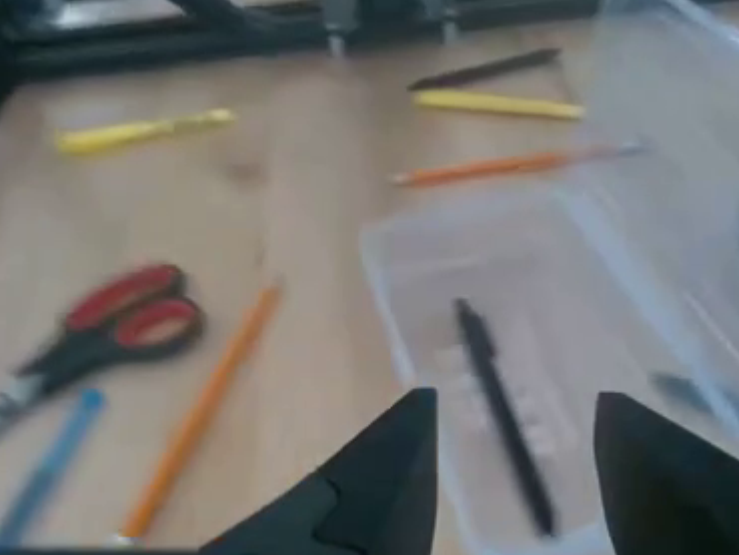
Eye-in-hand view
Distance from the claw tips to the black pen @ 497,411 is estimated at 21 cm.
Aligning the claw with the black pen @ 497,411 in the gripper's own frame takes 1 cm to the right and 10 cm down.
